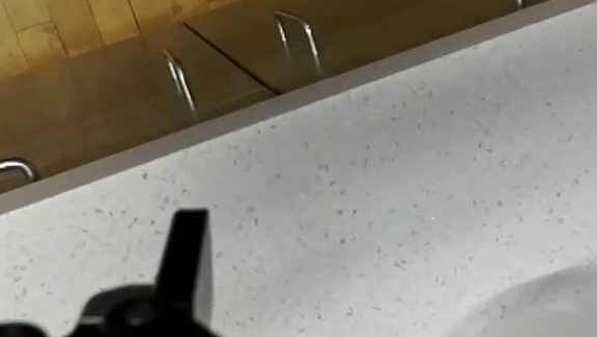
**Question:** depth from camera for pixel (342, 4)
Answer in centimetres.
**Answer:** Approximately 80.2 cm.

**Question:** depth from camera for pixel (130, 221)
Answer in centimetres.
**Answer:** Approximately 35.4 cm.

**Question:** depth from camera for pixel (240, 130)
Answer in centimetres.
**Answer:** Approximately 35.6 cm.

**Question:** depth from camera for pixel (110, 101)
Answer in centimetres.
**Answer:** Approximately 68.2 cm.

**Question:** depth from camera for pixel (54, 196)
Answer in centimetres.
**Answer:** Approximately 34.2 cm.

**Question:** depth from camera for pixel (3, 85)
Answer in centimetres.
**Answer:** Approximately 106.7 cm.

